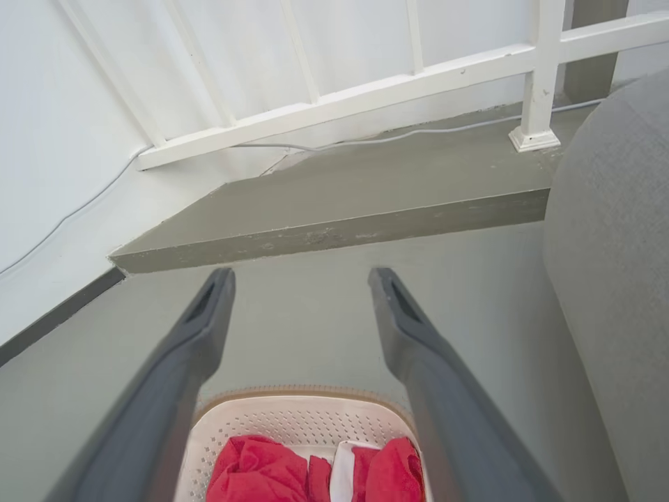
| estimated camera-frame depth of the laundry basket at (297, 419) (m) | 0.412 |
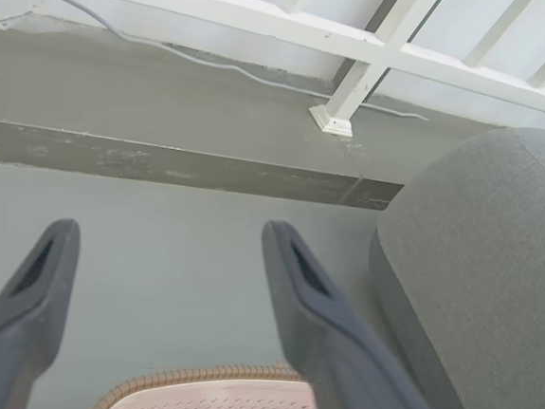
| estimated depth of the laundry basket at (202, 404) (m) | 0.417 |
